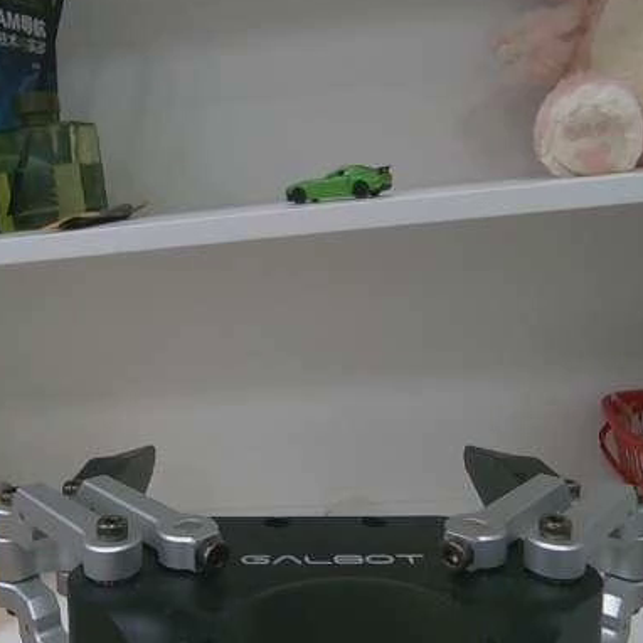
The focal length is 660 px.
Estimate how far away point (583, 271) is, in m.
0.667
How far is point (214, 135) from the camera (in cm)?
68.1
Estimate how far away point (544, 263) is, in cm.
67.0
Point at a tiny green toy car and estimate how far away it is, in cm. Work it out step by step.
Pixel: (354, 180)
Endpoints: (287, 188), (391, 178)
Apparent size = √((391 - 287)² + (188 - 178)²) = 104 px
Physical size ≈ 7.8 cm
Distance from the camera = focal length · physical size / apparent size = 660 · 7.8 / 104 = 49.5 cm
